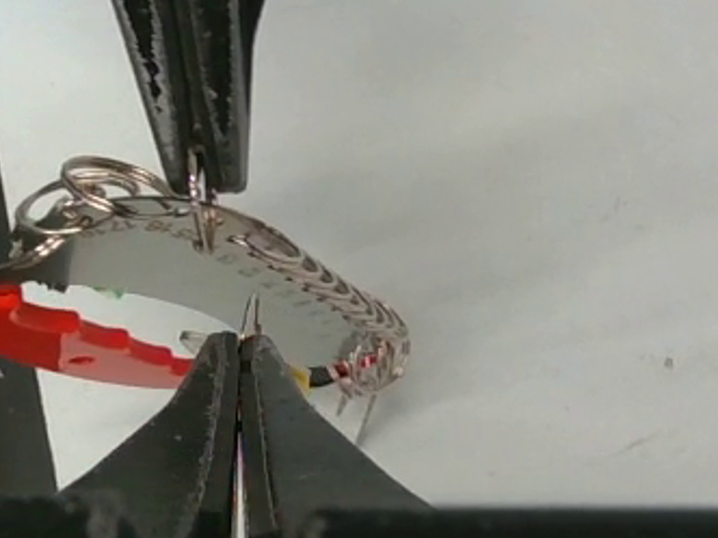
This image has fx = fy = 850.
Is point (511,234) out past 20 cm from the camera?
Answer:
yes
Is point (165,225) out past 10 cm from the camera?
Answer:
yes
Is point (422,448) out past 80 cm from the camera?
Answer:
no
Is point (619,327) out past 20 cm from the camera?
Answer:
yes
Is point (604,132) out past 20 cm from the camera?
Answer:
yes
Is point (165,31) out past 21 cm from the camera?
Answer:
no
